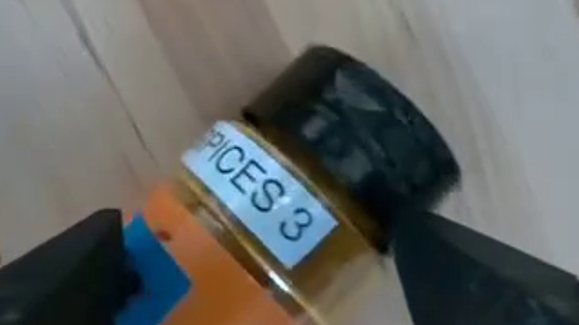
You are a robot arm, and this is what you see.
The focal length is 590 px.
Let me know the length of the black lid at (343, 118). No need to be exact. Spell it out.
Four centimetres.
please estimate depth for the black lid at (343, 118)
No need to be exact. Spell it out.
Ten centimetres.
